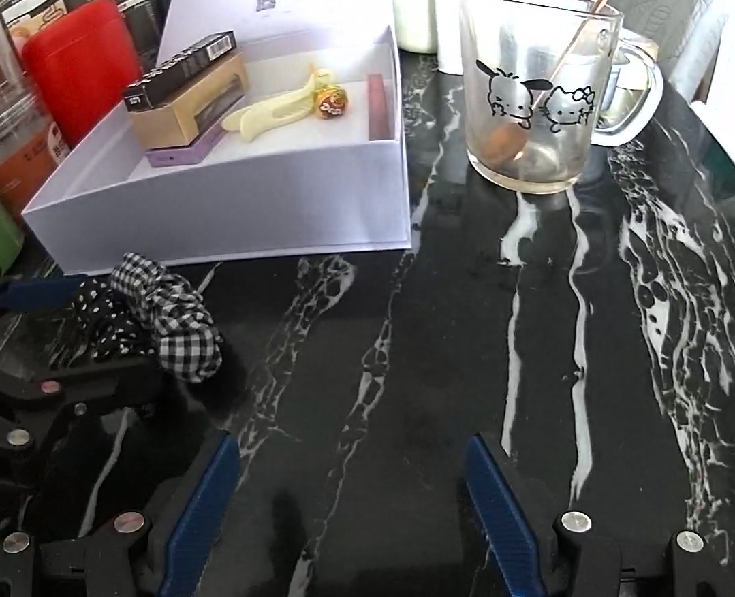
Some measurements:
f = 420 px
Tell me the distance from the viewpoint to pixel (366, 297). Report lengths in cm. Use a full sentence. In camera coordinates, pixel (366, 297) has a depth of 18.4 centimetres.
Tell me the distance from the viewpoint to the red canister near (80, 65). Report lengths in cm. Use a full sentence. In camera coordinates, the red canister near (80, 65) has a depth of 24.9 centimetres.
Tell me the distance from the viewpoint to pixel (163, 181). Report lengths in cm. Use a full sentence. In camera coordinates, pixel (163, 181) has a depth of 17.2 centimetres.
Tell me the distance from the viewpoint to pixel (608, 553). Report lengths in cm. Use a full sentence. In camera coordinates, pixel (608, 553) has a depth of 6.0 centimetres.
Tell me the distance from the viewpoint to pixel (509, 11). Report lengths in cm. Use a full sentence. In camera coordinates, pixel (509, 11) has a depth of 13.9 centimetres.
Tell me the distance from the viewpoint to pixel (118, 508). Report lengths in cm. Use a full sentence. In camera coordinates, pixel (118, 508) has a depth of 13.0 centimetres.
